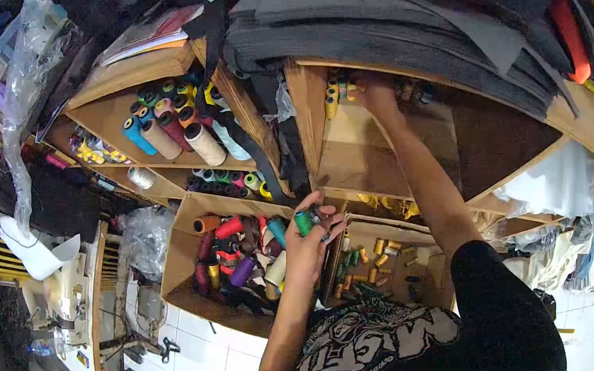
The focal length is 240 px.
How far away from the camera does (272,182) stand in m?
0.45

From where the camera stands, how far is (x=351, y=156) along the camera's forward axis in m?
0.49

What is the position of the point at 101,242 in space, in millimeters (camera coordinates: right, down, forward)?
(-859, 223, 778)

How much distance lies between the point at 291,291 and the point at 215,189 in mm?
464

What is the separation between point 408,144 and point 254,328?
604 mm

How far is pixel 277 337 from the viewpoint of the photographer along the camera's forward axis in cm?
33.3

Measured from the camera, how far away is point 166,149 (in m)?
0.47

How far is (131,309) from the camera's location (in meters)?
1.31

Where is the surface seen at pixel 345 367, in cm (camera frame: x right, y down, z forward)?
(5.4, 19.8, 20.6)

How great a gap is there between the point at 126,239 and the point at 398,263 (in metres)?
1.38

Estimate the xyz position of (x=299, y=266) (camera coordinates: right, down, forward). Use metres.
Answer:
(0.004, 0.121, 0.348)

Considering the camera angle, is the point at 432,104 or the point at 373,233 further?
the point at 373,233

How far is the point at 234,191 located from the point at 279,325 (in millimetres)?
450

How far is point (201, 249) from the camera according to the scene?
80.7 cm

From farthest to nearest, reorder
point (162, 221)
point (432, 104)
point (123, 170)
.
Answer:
point (162, 221)
point (123, 170)
point (432, 104)

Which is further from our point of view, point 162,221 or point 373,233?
point 162,221

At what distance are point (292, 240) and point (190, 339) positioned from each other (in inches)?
58.01

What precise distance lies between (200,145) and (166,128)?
0.10 m

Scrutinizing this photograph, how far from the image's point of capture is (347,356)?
0.23 m

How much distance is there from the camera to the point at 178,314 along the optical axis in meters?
1.32

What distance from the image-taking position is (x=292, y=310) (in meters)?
0.34

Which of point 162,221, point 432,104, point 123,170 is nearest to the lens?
point 432,104
